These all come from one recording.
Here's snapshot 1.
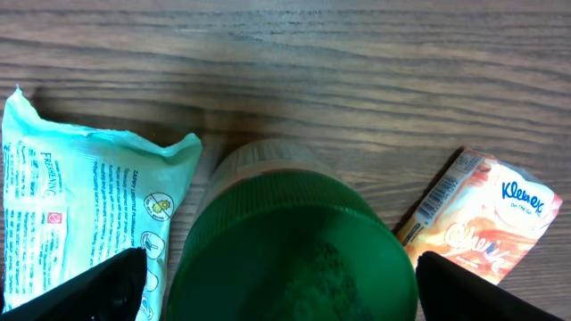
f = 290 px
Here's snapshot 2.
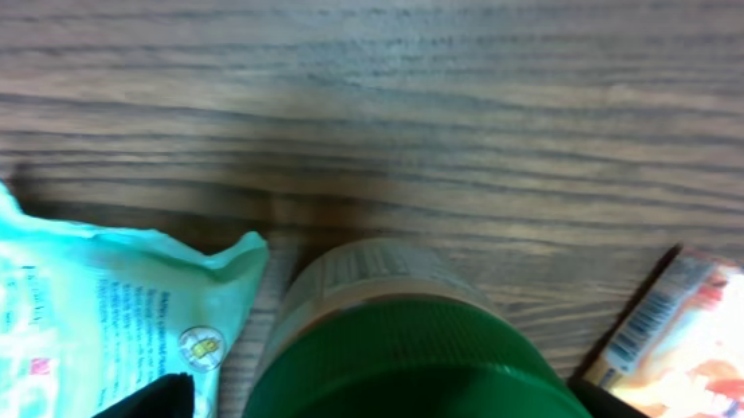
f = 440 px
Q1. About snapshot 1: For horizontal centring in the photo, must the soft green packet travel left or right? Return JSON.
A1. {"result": "right"}

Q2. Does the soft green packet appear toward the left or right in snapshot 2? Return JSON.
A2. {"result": "left"}

